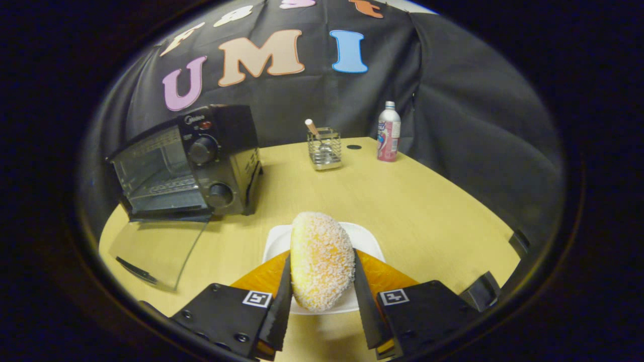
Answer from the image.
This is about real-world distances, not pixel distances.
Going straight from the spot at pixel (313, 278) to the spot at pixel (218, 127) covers 8.2in.
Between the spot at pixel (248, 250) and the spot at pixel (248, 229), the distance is 1.8in.
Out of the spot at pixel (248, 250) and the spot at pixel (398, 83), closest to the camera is the spot at pixel (248, 250).
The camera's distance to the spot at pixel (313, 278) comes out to 3.7in.
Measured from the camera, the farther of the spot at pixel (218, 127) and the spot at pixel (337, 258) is the spot at pixel (218, 127).
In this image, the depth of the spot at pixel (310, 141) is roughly 15.2in.
